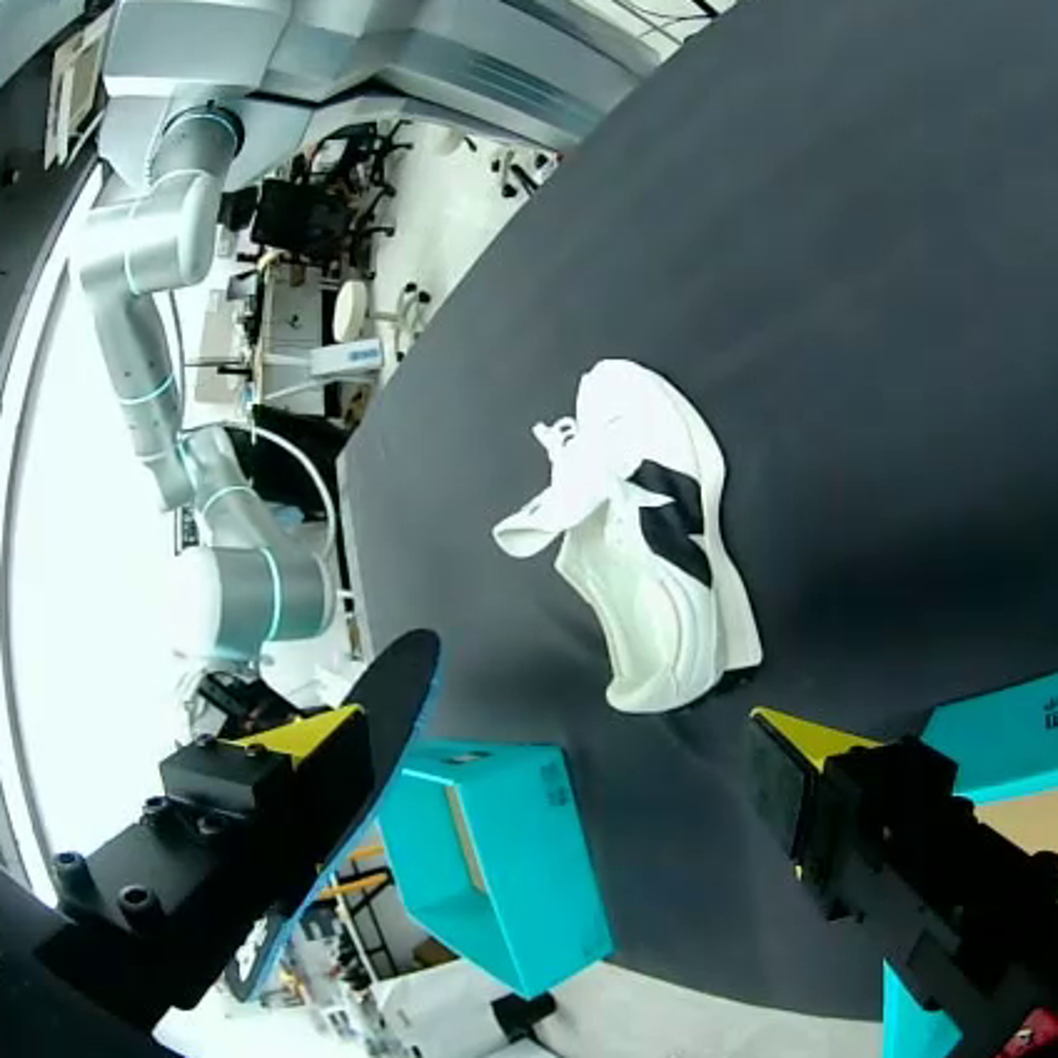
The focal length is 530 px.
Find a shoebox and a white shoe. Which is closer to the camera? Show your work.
Shoebox: pixel (482, 837), depth ≈ 46.8 cm
White shoe: pixel (640, 462), depth ≈ 39.1 cm
Depths: 39.1 < 46.8
Closer to the camera: white shoe
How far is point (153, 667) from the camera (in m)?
2.243
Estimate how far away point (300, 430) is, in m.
2.280
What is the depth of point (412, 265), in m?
2.701
